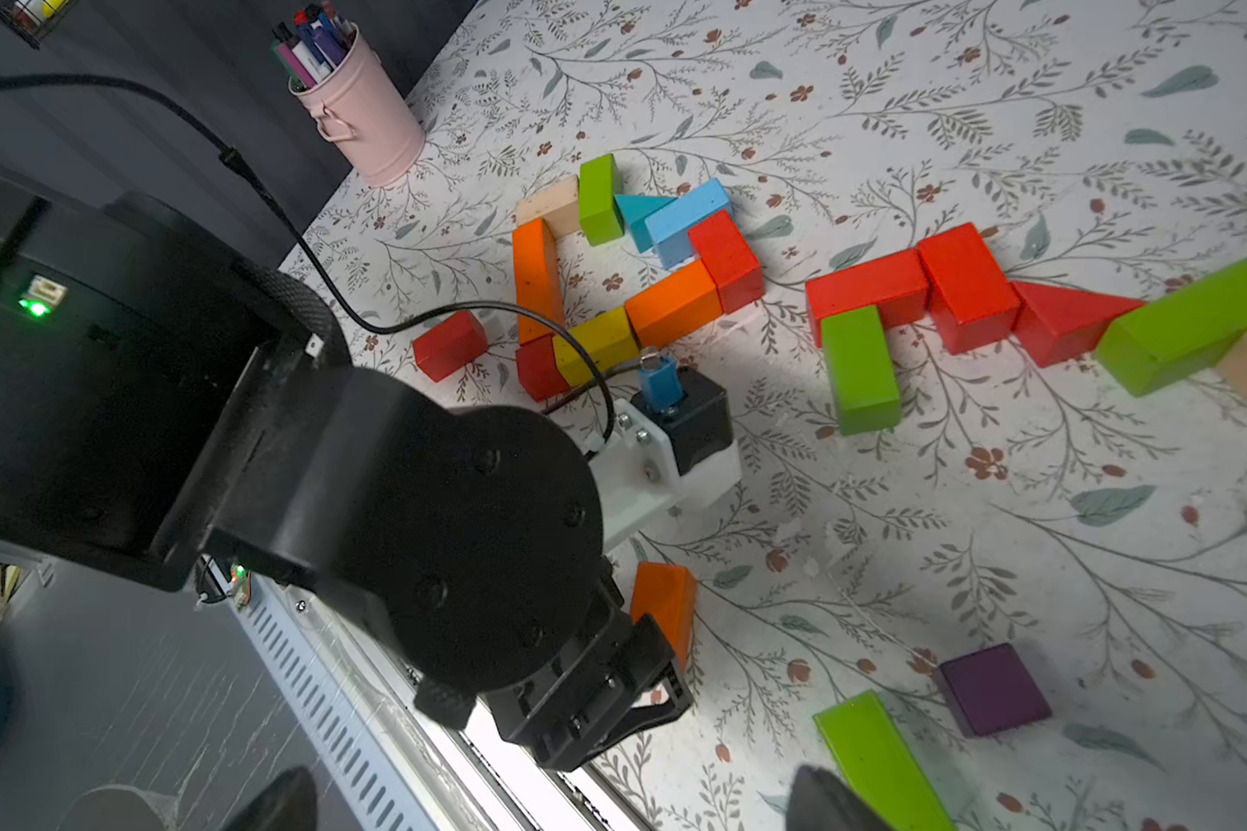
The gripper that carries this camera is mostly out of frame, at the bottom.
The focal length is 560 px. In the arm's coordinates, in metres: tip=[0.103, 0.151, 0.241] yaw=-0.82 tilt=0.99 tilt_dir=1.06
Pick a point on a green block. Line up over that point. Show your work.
Green block: pixel (862, 737)
Going straight down, the gripper lands at: (749, 791)
Gap right in the picture ≈ 0.055 m
Gap up in the picture ≈ 0.021 m
Picture right, in the arm's axes = (cos(yaw), sin(yaw)) = (cos(-0.82), sin(-0.82)) = (0.682, -0.731)
Picture up, in the arm's axes = (-sin(yaw), cos(yaw)) = (0.731, 0.682)
Move = gap right · picture right + gap up · picture up = 0.055 · (0.682, -0.731) + 0.021 · (0.731, 0.682) = (0.053, -0.026) m
New position = tip + move = (0.103, 0.151) + (0.053, -0.026) = (0.156, 0.125) m
Distance to move = √(0.053² + (-0.026)²) = 0.059 m
Lined up to begin with (within 0.02 m)? 0.059 ≥ 0.02, so no
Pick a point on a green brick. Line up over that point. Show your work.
Green brick: pixel (862, 380)
Going straight down, the gripper lands at: (749, 791)
Gap right in the picture ≈ 0.090 m
Gap up in the picture ≈ 0.190 m
Picture right, in the arm's axes = (cos(yaw), sin(yaw)) = (cos(-0.82), sin(-0.82)) = (0.682, -0.731)
Picture up, in the arm's axes = (-sin(yaw), cos(yaw)) = (0.731, 0.682)
Move = gap right · picture right + gap up · picture up = 0.090 · (0.682, -0.731) + 0.190 · (0.731, 0.682) = (0.200, 0.064) m
New position = tip + move = (0.103, 0.151) + (0.200, 0.064) = (0.303, 0.215) m
Distance to move = √(0.200² + 0.064²) = 0.210 m
Lined up to begin with (within 0.02 m)? 0.210 ≥ 0.02, so no
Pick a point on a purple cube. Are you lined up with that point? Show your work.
Purple cube: pixel (989, 689)
Going straight down, the gripper lands at: (749, 791)
Gap right in the picture ≈ 0.107 m
Gap up in the picture ≈ 0.038 m
Picture right, in the arm's axes = (cos(yaw), sin(yaw)) = (cos(-0.82), sin(-0.82)) = (0.682, -0.731)
Picture up, in the arm's axes = (-sin(yaw), cos(yaw)) = (0.731, 0.682)
Move = gap right · picture right + gap up · picture up = 0.107 · (0.682, -0.731) + 0.038 · (0.731, 0.682) = (0.101, -0.052) m
New position = tip + move = (0.103, 0.151) + (0.101, -0.052) = (0.204, 0.099) m
Distance to move = √(0.101² + (-0.052)²) = 0.114 m
Lined up (within 0.02 m)? 0.114 ≥ 0.02, so no
